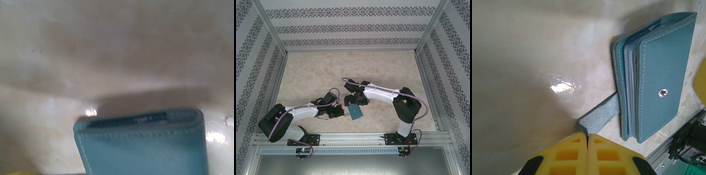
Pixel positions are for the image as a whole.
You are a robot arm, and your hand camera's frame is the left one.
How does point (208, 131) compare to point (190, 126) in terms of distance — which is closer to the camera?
point (190, 126)

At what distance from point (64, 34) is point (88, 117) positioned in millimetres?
50

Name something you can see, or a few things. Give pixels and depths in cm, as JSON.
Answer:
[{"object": "dark strip", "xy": [138, 121], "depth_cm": 11.9}]

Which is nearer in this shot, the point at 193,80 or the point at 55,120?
the point at 193,80

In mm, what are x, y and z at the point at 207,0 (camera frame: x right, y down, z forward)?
(42, -41, 100)

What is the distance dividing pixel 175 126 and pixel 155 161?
21 millimetres

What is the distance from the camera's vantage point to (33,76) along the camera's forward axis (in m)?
0.137

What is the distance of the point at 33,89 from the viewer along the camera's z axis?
0.460 ft

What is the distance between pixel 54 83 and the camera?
13.5 centimetres

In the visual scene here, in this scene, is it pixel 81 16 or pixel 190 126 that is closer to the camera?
pixel 190 126

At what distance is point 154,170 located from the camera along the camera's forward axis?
0.352ft

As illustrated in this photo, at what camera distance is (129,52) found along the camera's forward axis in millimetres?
117

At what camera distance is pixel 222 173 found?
123 millimetres

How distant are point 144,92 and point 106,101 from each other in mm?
23

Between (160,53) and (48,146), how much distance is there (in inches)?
3.85

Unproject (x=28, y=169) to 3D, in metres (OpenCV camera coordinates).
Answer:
(-0.064, 0.060, 0.162)

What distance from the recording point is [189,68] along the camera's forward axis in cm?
11.1

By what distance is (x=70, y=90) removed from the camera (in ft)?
0.438
